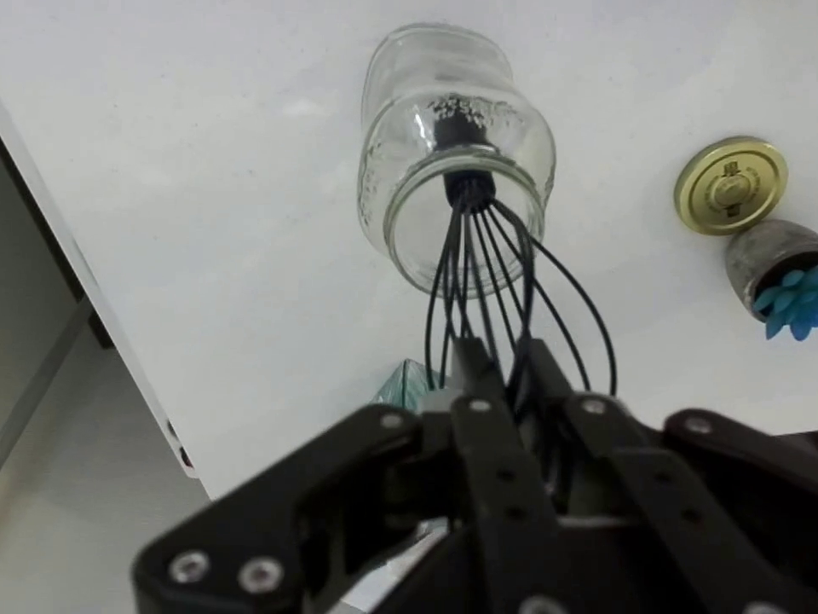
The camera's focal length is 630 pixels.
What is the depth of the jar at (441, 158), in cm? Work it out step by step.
Actual size ≈ 8.3 cm
Opposite edges: (361, 154), (555, 164)
Apparent size = √((555 − 361)² + (164 − 154)²) = 194 px
Distance = focal length × actual size / apparent size = 630 × 8.3 / 194 = 27.0 cm
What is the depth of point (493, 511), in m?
0.09
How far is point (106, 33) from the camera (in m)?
0.36
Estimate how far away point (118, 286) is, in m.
0.46
